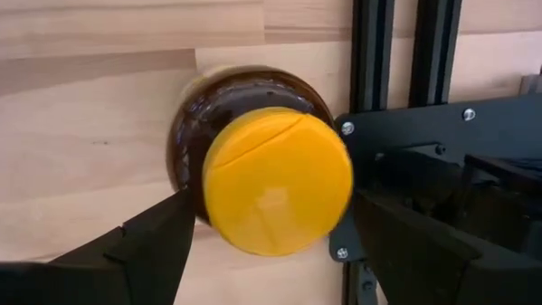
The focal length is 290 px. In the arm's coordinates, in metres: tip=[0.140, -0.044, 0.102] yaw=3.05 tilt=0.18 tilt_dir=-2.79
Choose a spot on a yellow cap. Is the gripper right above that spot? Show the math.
Yellow cap: at (275, 178)
Going straight down, the gripper lands at: (278, 198)
Error right in the image ~ -0.006 m
Error up in the image ~ 0.015 m
Image right, in the arm's axes = (cos(yaw), sin(yaw)) = (cos(3.05), sin(3.05)) = (-0.996, 0.091)
Image up, in the arm's axes = (-sin(yaw), cos(yaw)) = (-0.091, -0.996)
Move = error right * image right + error up * image up = -0.006 * (-0.996, 0.091) + 0.015 * (-0.091, -0.996) = (0.005, -0.015) m
New position = tip + move = (0.140, -0.044) + (0.005, -0.015) = (0.145, -0.059) m
Distance to move = sqrt(0.005**2 + (-0.015)**2) = 0.016 m
Lined up (within 0.02 m)? 0.016 < 0.02, so yes
